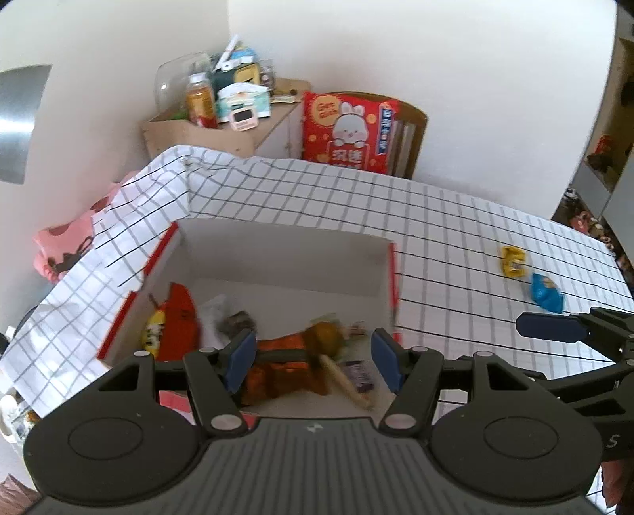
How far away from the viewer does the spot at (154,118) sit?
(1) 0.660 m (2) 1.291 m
1
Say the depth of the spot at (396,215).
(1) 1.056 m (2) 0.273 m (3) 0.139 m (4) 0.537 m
4
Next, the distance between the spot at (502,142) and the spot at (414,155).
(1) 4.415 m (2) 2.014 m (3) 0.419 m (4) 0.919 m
3
